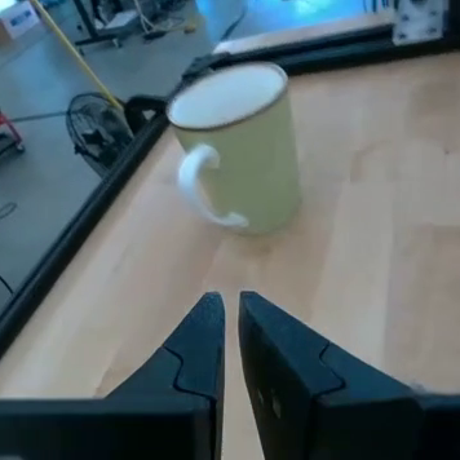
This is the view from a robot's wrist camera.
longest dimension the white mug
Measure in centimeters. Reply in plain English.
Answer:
The actual length of the white mug is close to 13.9 cm.
